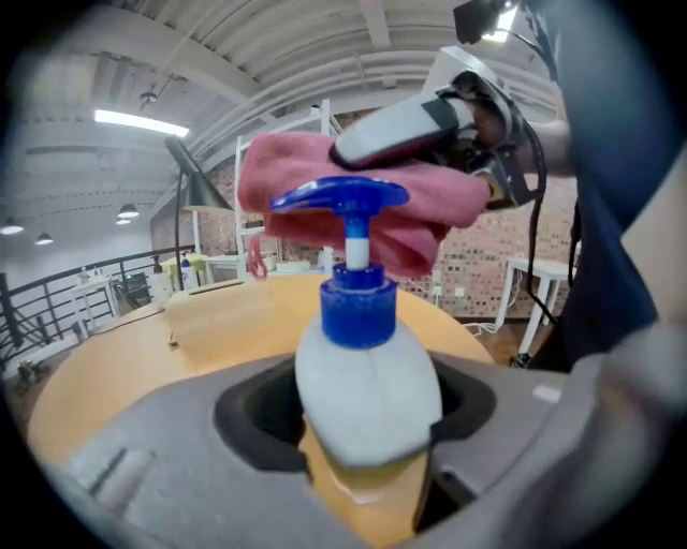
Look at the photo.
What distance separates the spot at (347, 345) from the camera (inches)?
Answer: About 3.0 in
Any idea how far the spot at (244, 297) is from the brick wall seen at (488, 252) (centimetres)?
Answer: About 185.6 cm
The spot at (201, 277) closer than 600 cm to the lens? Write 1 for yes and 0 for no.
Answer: 1
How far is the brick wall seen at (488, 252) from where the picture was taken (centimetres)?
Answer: About 127.4 cm
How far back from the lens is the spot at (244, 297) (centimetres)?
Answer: About 30.8 cm
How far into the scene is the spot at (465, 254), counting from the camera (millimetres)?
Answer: About 1351 mm
